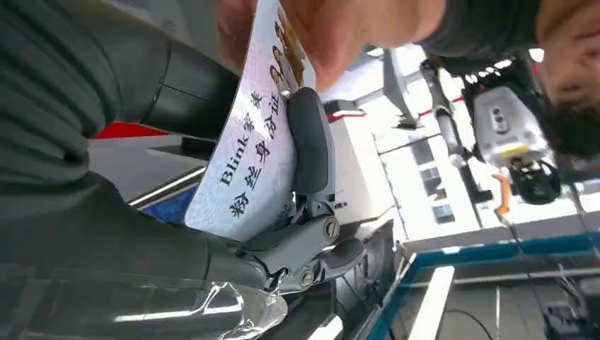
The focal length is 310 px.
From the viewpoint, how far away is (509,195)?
1.580 metres

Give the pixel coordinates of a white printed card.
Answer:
(251, 156)

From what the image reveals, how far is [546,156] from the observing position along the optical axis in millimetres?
1552
